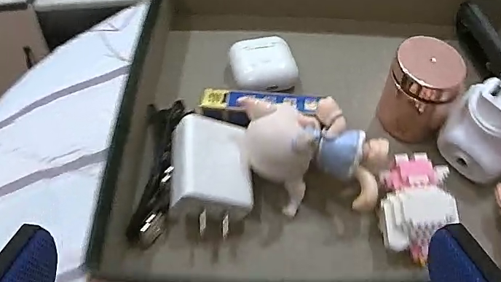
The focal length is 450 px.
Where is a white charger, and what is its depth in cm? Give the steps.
Location: (207, 166)
Edge pixels: (210, 219), (216, 119)
Size in the image = √((216 − 210)² + (219 − 119)²) = 100 px
Real size ≈ 5.5 cm
Depth = focal length × real size ÷ size in the image = 450 × 5.5 ÷ 100 = 24.8 cm
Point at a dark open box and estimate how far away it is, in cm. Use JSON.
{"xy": [132, 121], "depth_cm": 24.7}
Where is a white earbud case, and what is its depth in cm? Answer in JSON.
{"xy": [262, 62], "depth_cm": 29.7}
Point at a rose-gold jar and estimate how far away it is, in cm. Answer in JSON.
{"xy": [420, 85], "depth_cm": 24.4}
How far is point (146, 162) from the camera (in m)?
0.266
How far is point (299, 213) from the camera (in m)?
0.248
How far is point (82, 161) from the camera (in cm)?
27.3
